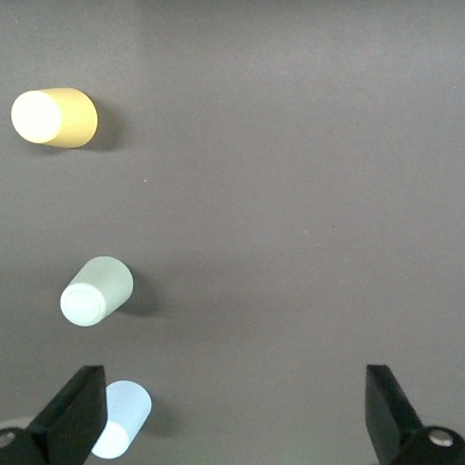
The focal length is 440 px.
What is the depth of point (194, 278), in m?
0.61
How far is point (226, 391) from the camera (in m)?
0.65
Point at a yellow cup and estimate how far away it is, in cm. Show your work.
Position in the image: (58, 117)
Edge pixels: (12, 117), (96, 117)
Span in pixels = 96 − 12 = 84 px
Actual span ≈ 10.0 cm
Depth = focal length × actual span / span in pixels = 440 × 10.0 / 84 = 52.4 cm
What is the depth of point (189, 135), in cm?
56.9
